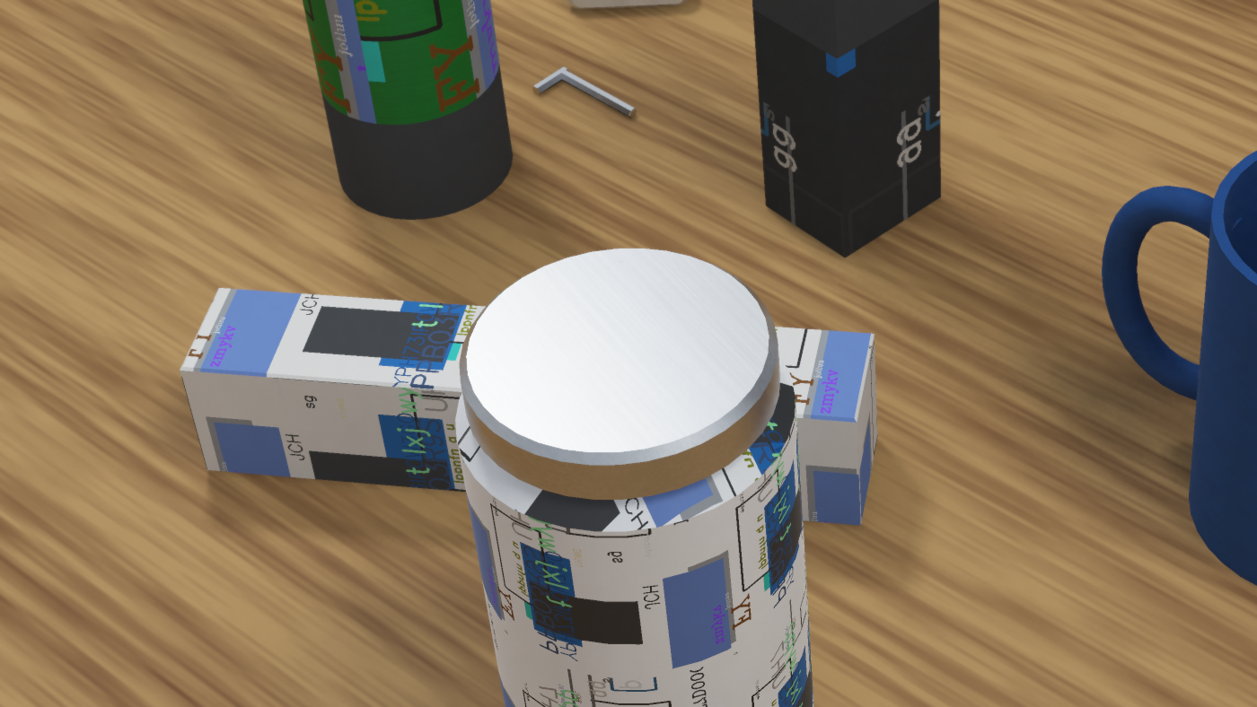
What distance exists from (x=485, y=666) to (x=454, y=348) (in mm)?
96

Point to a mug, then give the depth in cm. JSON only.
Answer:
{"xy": [1221, 349], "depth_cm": 69.1}

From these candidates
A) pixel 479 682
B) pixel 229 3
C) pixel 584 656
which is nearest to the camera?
pixel 584 656

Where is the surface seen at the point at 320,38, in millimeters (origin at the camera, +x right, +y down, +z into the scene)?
(-99, -101, 843)

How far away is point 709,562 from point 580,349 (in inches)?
2.28

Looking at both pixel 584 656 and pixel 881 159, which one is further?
pixel 881 159

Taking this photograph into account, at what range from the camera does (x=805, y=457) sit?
2.434 feet

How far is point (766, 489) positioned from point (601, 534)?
4.1 centimetres

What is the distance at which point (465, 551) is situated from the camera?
2.504 ft

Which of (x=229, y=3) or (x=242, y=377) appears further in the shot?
(x=229, y=3)

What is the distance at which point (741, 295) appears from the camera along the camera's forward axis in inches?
24.43

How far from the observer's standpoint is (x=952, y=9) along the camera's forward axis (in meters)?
0.94

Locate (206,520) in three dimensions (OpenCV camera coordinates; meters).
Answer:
(-0.126, 0.050, 0.782)

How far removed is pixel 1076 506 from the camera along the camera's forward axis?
75.6 centimetres

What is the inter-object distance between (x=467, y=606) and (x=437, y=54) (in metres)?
0.19

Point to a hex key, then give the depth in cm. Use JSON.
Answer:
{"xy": [585, 89], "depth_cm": 92.1}

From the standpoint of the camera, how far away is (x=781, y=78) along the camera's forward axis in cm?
82.1

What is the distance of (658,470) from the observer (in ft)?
1.93

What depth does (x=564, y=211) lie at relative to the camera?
87.6 centimetres
